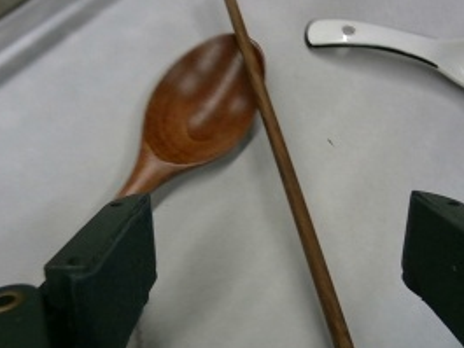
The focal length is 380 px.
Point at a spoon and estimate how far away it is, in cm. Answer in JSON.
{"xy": [200, 114], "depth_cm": 15.2}
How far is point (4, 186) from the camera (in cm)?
14.2
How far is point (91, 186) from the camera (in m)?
0.149
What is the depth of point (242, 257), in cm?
15.2
